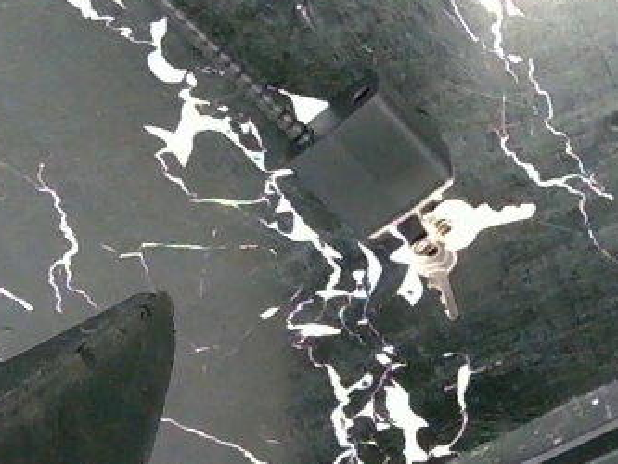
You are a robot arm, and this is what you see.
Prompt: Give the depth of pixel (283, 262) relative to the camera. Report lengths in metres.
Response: It's 0.246 m away.

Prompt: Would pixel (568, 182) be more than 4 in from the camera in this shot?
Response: yes

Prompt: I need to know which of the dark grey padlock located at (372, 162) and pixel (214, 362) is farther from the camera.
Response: Pixel (214, 362) is farther.

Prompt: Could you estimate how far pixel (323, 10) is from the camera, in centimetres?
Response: About 20.7 cm from the camera.

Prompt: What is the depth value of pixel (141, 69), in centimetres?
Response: I'd say 21.5 cm.

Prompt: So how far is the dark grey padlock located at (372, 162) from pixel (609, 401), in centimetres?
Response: Best guess: 13.9 cm.

